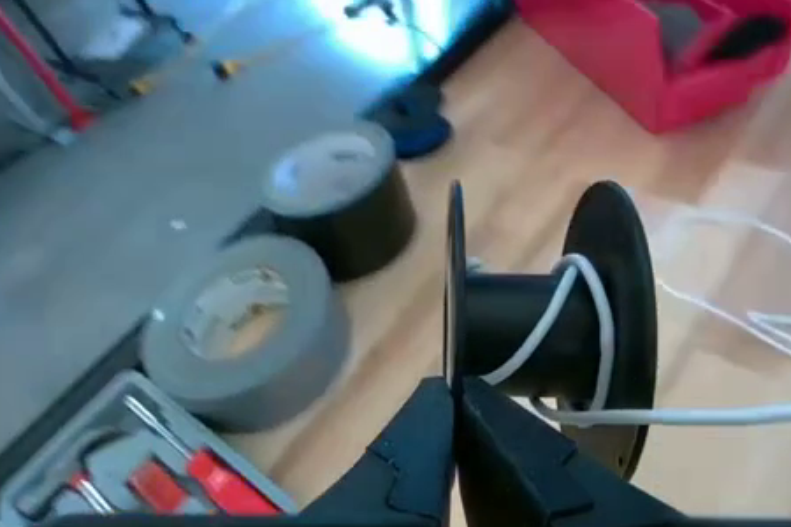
Which is closer: the grey tape roll at (243, 387), the small black two-disc spool at (496, 303)? Answer in a sentence.
Looking at the grey tape roll at (243, 387) and the small black two-disc spool at (496, 303), the camera sits closer to the small black two-disc spool.
narrower than 19 centimetres, the grey tape roll at (243, 387)? Reply YES or NO.
YES
What distance is there between the grey tape roll at (243, 387) and the small black two-disc spool at (496, 303)? Answer in a sentence.
The segment joining the grey tape roll at (243, 387) and the small black two-disc spool at (496, 303) has a length of 24.9 centimetres.
